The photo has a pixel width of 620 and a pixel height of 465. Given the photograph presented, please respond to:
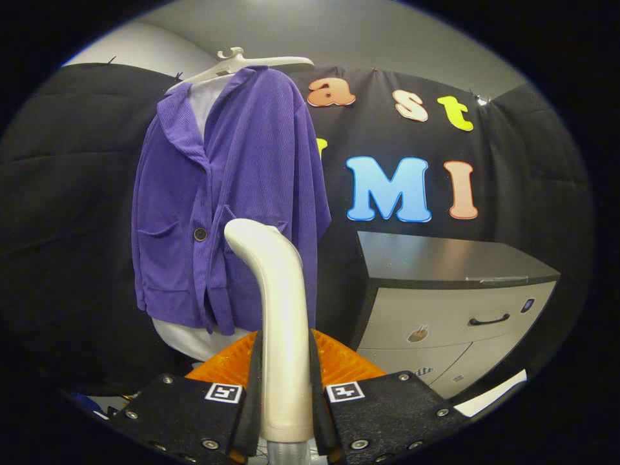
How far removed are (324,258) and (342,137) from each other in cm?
60.3

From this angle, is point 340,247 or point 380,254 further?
point 340,247

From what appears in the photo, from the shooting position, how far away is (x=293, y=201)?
31.8 centimetres

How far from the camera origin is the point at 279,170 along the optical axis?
302mm

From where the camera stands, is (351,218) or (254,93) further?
(351,218)

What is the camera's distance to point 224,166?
29.0cm

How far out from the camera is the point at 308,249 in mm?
321

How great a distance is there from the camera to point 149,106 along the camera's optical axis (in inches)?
26.39

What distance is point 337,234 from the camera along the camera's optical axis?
0.861 metres

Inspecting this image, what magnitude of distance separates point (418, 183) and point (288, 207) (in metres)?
0.714

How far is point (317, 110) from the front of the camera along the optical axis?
83.8 cm

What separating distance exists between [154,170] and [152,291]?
0.276 meters

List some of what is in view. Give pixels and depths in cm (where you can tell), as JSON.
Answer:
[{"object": "garment steamer", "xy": [278, 310], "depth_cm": 11.9}, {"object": "dark button", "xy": [200, 234], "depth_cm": 29.3}, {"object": "purple jacket", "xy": [226, 201], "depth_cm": 28.3}, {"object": "pale hanger", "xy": [239, 62]}, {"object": "grey cabinet", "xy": [445, 303], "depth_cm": 27.4}]

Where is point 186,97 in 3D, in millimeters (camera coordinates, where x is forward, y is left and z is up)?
(297, 242, 334)

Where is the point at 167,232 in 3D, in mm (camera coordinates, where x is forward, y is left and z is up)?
(317, 252, 3)

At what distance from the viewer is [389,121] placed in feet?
2.589

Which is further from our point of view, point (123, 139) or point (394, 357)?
point (123, 139)

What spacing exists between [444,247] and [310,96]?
3.088 ft
